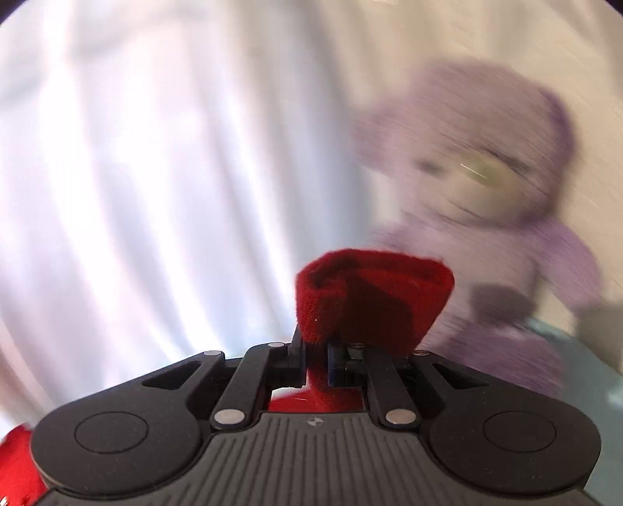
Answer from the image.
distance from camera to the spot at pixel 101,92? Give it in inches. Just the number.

10.3

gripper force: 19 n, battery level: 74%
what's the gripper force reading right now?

the gripper force is 19 n.

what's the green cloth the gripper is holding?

the cloth is red, not green

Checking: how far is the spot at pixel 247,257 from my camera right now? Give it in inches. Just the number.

16.5

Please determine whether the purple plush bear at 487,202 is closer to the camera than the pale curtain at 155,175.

yes

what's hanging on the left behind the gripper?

a pale, shiny curtain-like fabric

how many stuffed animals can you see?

there's just one stuffed animal.

